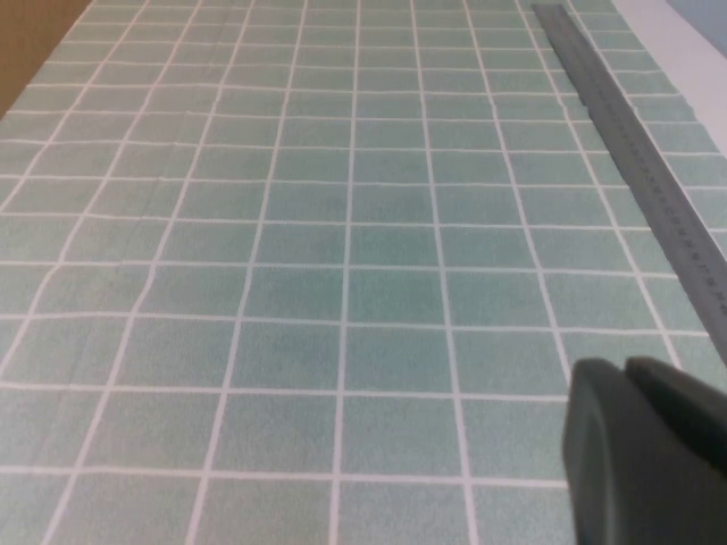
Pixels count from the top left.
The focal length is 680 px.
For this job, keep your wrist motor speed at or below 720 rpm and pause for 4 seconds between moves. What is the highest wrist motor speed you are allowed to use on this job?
Your wrist motor speed must not go above 720 rpm.
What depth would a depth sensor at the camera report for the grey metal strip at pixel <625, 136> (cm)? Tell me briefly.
It's roughly 44.2 cm from the lens.
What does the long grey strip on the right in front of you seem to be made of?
Probably metal
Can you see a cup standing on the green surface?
No, there's no cup
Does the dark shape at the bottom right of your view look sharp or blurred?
Blurred, out of focus
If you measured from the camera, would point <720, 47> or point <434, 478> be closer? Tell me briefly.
It's point <434, 478>.
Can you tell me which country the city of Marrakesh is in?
Morocco
